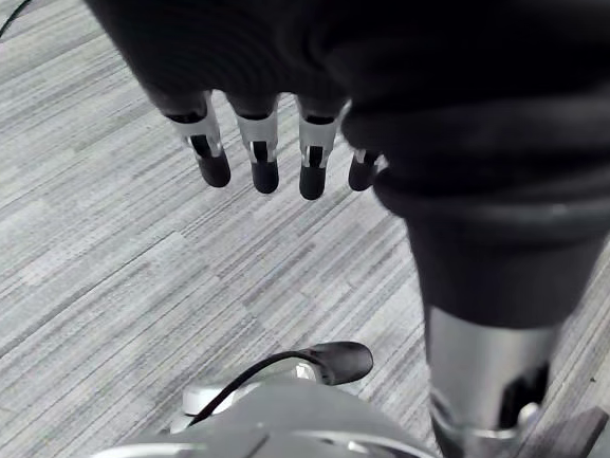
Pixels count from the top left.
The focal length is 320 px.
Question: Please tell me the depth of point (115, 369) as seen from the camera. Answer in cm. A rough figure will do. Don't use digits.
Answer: fifty centimetres

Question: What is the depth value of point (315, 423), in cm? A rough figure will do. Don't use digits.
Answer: twenty-five centimetres

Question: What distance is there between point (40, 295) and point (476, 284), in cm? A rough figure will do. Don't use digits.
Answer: sixty-seven centimetres

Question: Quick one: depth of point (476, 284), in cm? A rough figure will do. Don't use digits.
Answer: eight centimetres

